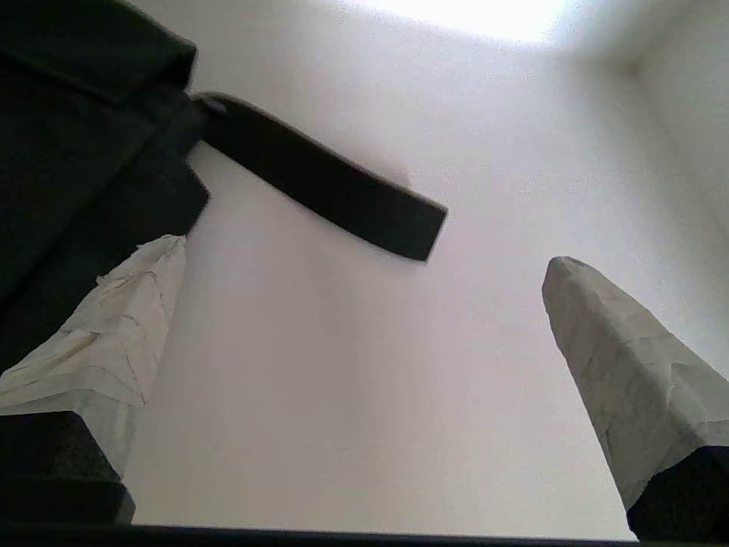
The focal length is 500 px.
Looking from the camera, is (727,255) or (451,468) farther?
(727,255)

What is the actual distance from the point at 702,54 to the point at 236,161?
0.53 metres

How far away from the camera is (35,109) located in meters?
0.28

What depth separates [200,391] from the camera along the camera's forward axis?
11.40 inches

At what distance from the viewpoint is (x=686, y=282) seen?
19.14 inches

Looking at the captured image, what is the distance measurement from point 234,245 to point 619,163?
0.43 metres

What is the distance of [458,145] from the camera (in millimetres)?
487

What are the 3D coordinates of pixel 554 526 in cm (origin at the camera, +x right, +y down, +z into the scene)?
(12.1, 16.2, 32.4)

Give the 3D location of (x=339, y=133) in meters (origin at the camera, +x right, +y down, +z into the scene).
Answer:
(-0.023, -0.124, 0.439)

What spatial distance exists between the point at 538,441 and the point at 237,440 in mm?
206

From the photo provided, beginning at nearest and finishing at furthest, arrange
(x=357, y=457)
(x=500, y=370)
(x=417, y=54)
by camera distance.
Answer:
(x=357, y=457) → (x=500, y=370) → (x=417, y=54)

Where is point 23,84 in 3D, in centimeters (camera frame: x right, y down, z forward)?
(-20.5, -11.4, 27.9)

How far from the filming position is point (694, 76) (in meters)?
0.58

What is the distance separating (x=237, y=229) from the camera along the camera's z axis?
0.36m

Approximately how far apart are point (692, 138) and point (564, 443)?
1.353ft

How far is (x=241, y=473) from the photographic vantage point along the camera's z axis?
27.5cm

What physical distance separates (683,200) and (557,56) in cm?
22.8

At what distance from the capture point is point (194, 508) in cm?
25.8

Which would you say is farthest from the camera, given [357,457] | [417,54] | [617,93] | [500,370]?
[617,93]

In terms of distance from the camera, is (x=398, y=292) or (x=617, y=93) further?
(x=617, y=93)

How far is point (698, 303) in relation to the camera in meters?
0.47

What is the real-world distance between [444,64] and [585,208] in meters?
0.21

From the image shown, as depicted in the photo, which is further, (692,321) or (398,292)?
(692,321)
